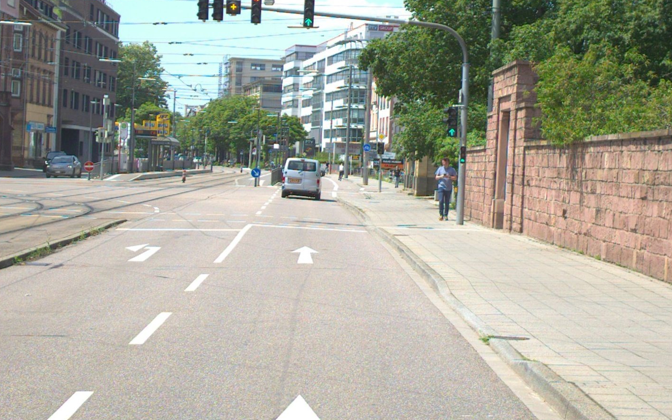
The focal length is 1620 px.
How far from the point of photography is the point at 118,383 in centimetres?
1123

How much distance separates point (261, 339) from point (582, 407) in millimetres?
5058

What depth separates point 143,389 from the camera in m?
11.0

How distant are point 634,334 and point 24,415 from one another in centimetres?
681

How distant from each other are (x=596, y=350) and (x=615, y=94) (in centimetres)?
1455

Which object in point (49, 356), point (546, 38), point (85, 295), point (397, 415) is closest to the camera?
point (397, 415)

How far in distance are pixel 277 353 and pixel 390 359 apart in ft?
3.07

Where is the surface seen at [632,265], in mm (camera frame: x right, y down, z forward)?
(4348, 805, 23801)

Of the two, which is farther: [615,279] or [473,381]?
[615,279]

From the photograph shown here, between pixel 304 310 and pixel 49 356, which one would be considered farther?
pixel 304 310

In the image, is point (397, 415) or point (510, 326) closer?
point (397, 415)

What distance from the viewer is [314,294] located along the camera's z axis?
19.3 meters

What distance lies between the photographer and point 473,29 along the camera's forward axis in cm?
5119

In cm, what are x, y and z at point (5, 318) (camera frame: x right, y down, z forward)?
(-323, 105, 1586)

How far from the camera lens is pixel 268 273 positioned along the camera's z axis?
22811 millimetres

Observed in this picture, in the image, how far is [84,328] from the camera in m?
15.1

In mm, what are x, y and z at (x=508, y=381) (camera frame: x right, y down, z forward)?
(1216, 1204, 11468)

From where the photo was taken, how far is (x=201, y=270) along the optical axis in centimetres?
2342

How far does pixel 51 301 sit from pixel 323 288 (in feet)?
12.1

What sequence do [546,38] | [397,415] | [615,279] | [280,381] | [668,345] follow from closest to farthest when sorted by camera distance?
[397,415]
[280,381]
[668,345]
[615,279]
[546,38]

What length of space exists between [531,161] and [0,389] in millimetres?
25752

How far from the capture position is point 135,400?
10647mm

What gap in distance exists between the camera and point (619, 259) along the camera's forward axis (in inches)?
984
